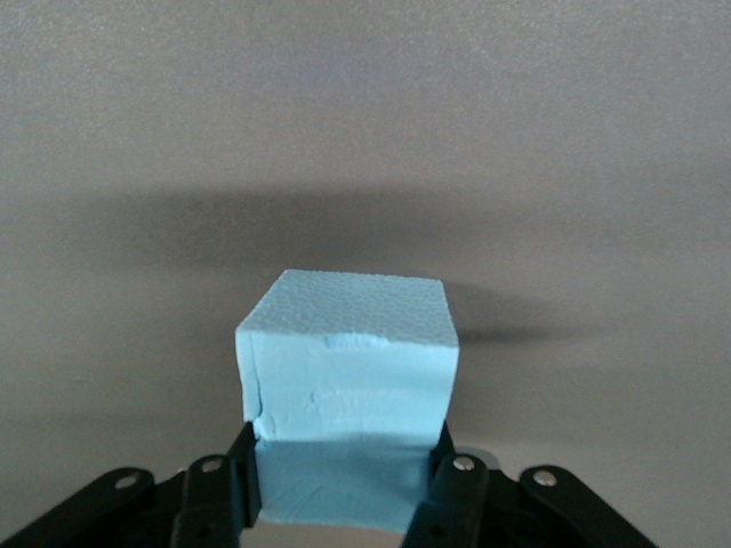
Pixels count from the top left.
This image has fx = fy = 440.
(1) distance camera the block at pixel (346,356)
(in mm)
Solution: I'd estimate 115 mm.
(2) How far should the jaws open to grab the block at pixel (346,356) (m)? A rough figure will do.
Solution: About 0.05 m, judging by the image.
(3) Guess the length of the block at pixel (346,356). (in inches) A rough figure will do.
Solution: Best guess, 3 in.
